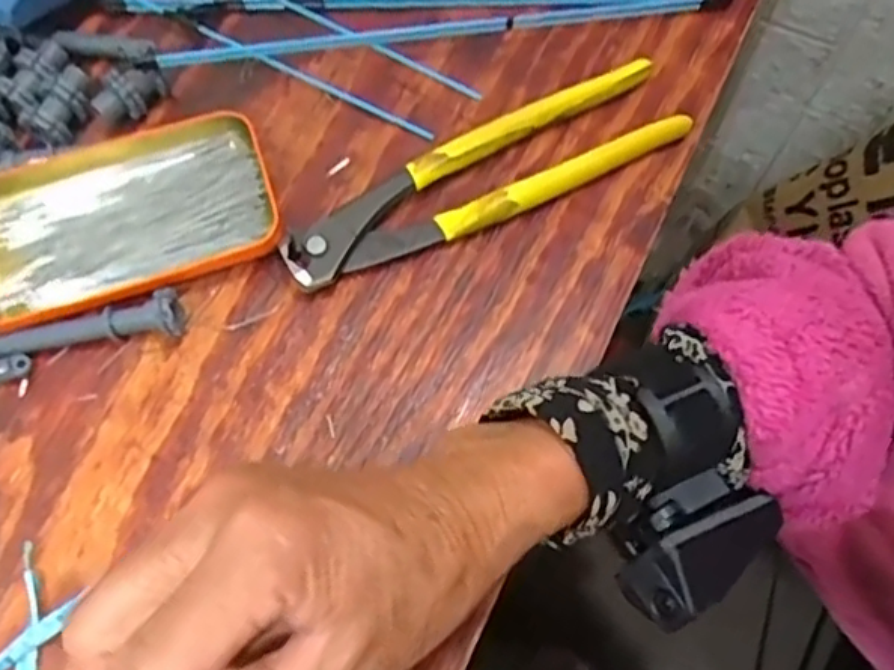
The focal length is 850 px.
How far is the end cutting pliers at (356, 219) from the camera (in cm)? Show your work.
Opposite edges: (303, 287), (687, 114)
Actual size parallel to the image plane ≈ 20.0 cm
Size in pixels = √((687 - 303)² + (287 - 114)²) = 421 px
Depth = focal length · actual size / size in pixels = 850 · 20.0 / 421 = 40.4 cm
